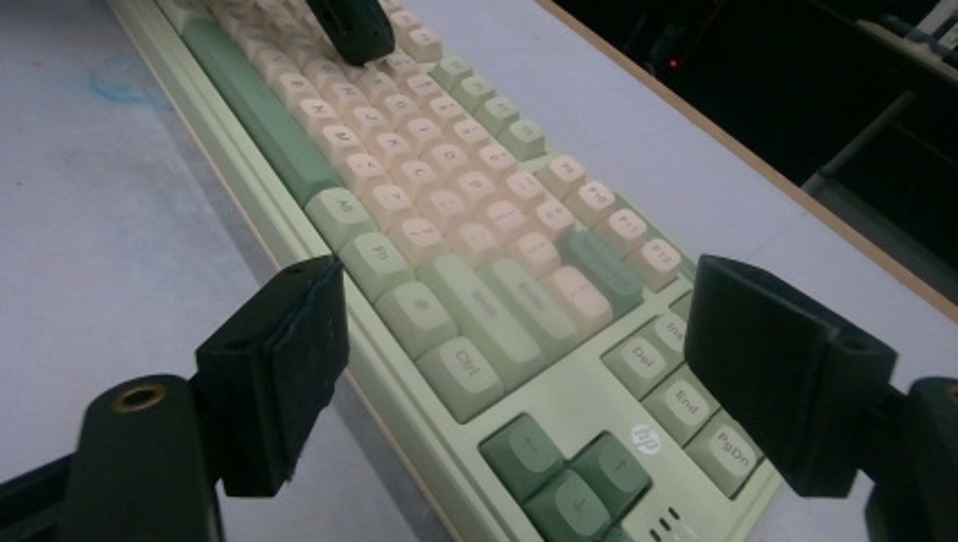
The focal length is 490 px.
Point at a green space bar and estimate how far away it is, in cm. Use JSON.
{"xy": [308, 175], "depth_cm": 17.4}
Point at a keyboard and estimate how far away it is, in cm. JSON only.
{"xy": [563, 434], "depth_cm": 14.6}
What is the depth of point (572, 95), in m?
0.379
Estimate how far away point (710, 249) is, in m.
0.295
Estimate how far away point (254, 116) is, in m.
0.188
